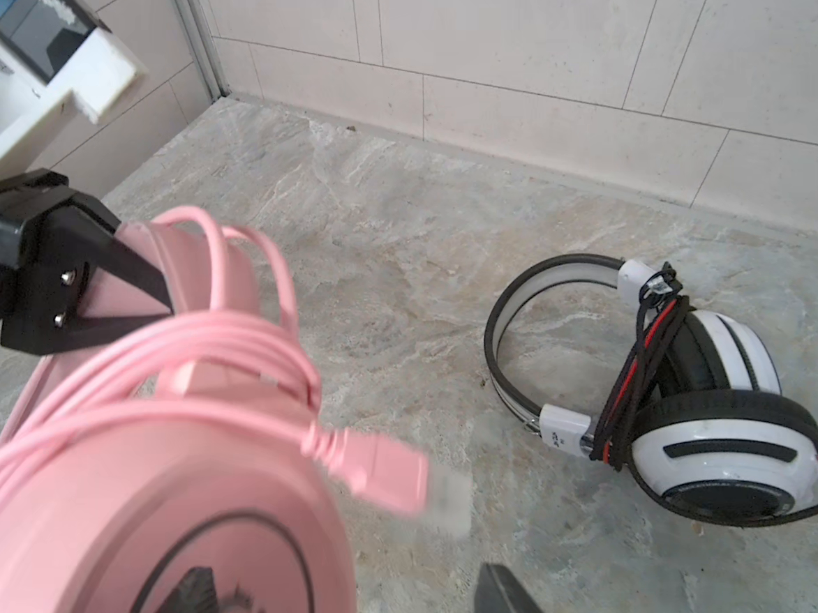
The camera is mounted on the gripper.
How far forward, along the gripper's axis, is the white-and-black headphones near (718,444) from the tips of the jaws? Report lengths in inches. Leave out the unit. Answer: 6.1
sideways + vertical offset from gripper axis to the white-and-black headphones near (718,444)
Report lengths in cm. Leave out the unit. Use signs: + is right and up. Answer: (22.6, -9.8)
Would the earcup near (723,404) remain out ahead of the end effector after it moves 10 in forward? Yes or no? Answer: No
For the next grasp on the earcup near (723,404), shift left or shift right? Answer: right
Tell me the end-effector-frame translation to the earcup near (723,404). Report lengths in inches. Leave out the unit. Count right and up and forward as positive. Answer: (9.2, -3.2, 6.7)
